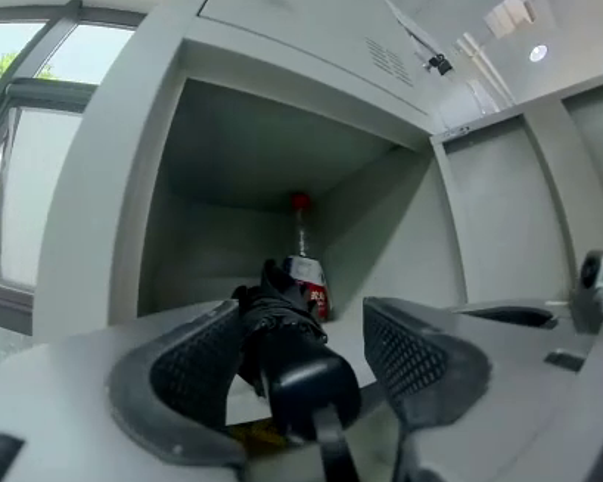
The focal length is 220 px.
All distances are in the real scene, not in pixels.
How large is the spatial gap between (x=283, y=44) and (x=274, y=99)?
0.043 meters

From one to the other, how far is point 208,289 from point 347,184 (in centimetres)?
32.8

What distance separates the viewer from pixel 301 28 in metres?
0.136

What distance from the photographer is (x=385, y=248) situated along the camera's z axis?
0.287 metres

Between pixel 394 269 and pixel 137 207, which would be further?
pixel 394 269

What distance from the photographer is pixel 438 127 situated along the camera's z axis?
209 millimetres

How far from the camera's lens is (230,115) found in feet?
0.650

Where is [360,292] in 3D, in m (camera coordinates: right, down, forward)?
(0.086, 0.078, 0.327)

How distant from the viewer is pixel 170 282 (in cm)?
40.0

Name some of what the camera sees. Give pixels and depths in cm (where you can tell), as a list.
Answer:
- locker [126, 186]: 7.1 cm
- black umbrella [301, 385]

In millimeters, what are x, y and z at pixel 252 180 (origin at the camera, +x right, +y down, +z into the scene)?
(-80, -97, 347)

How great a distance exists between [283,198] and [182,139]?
0.226 m

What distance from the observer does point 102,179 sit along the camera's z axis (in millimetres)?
65

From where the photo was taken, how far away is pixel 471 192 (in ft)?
0.593

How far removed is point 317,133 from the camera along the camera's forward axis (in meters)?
0.238

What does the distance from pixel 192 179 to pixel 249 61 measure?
0.265 m

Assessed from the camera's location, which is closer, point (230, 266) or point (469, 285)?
point (469, 285)

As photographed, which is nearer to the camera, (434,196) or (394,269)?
(434,196)
